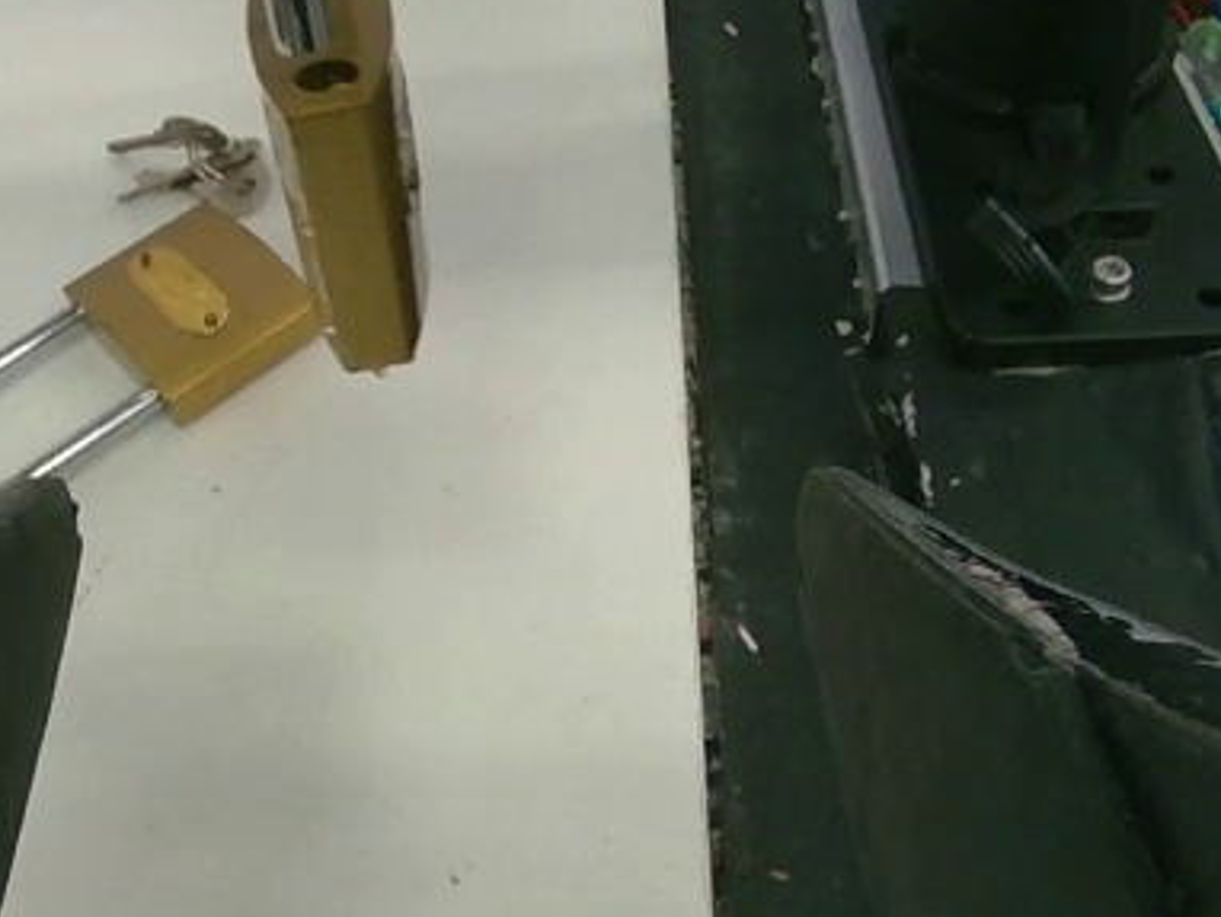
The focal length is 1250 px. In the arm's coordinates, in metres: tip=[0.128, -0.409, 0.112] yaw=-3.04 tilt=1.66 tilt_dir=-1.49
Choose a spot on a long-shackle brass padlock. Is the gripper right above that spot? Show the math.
Long-shackle brass padlock: pixel (324, 52)
Where the gripper would land: (545, 841)
Offset right in the image ≈ -0.003 m
Offset up in the image ≈ 0.023 m
Image right, in the arm's axes = (cos(yaw), sin(yaw)) = (cos(-3.04), sin(-3.04)) = (-0.995, -0.101)
Image up, in the arm's axes = (-sin(yaw), cos(yaw)) = (0.101, -0.995)
Move = offset right × image right + offset up × image up = -0.003 × (-0.995, -0.101) + 0.023 × (0.101, -0.995) = (0.005, -0.023) m
Goal = tip + move = (0.128, -0.409) + (0.005, -0.023) = (0.133, -0.432) m
Distance to move = √(0.005² + (-0.023)²) = 0.024 m
Lined up (within 0.02 m)? 0.024 ≥ 0.02, so no
